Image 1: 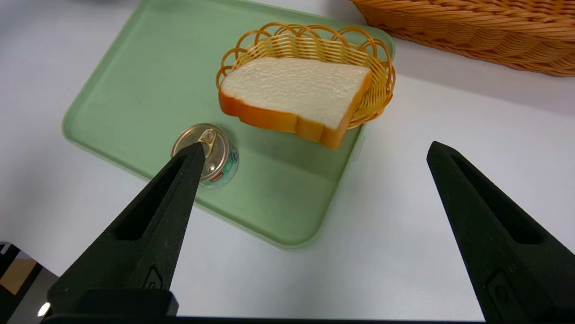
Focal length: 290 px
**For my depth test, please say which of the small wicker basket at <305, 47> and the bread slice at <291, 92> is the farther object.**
the small wicker basket

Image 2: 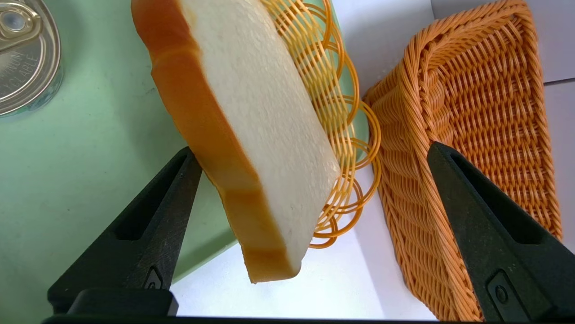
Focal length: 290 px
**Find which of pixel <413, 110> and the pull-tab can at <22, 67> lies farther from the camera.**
pixel <413, 110>

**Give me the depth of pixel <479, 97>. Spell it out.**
thirty-one centimetres

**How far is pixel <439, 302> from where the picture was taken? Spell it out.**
twenty-six centimetres

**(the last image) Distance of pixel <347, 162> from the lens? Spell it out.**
twenty-one centimetres

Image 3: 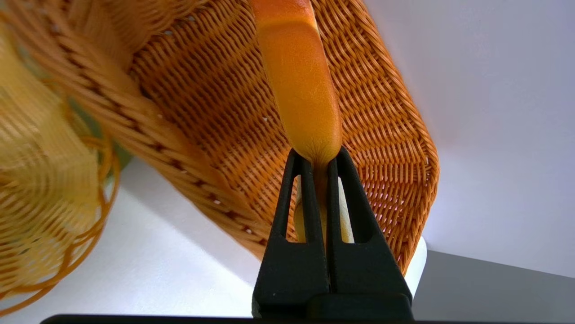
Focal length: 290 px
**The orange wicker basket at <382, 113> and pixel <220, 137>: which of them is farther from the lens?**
the orange wicker basket at <382, 113>

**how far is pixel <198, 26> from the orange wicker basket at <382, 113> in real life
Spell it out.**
seventeen centimetres

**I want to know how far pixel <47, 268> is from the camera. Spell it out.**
thirteen centimetres

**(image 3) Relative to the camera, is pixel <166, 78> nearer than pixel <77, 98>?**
no

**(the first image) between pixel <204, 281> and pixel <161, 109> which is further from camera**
pixel <161, 109>

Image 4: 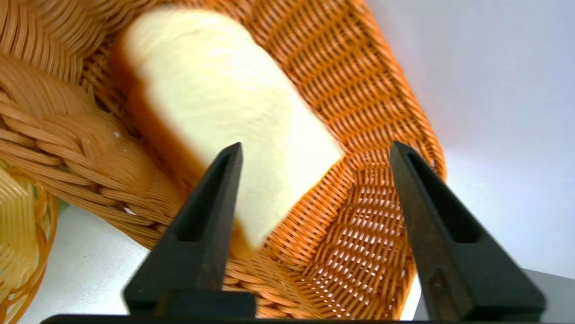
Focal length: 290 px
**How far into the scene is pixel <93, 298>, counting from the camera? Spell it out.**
seventeen centimetres

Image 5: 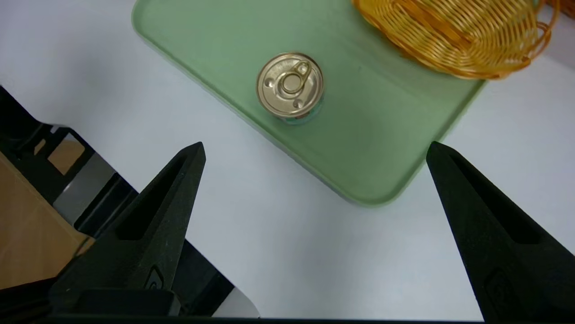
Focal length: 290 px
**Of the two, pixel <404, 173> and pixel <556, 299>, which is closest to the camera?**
pixel <556, 299>

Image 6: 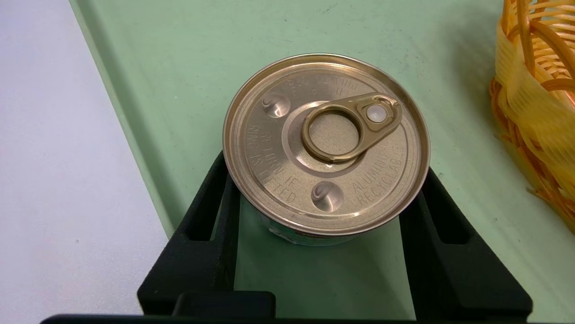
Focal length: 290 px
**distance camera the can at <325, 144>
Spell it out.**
nine centimetres

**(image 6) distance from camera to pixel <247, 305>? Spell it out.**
six centimetres

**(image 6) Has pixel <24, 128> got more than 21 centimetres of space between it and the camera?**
no

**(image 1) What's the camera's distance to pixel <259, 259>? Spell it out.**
twenty-nine centimetres

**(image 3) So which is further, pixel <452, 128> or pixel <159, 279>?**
pixel <452, 128>

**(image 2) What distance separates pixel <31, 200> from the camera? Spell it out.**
fifteen centimetres

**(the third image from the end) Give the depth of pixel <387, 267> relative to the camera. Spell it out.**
twenty-three centimetres

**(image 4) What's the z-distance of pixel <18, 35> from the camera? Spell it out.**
eleven centimetres

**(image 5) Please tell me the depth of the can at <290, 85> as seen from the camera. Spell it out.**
twenty-eight centimetres

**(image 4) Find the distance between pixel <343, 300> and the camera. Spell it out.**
twenty-three centimetres

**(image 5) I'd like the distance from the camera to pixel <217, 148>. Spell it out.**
thirty-two centimetres

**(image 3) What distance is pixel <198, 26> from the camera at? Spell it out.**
twenty-two centimetres

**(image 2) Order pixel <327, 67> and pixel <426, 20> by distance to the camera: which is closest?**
pixel <327, 67>

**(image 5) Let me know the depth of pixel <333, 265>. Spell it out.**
twenty-eight centimetres

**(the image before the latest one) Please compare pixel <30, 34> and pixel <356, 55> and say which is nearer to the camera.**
pixel <356, 55>

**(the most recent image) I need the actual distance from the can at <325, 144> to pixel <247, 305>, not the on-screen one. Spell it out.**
five centimetres

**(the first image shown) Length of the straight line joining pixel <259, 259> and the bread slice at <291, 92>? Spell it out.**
seventeen centimetres

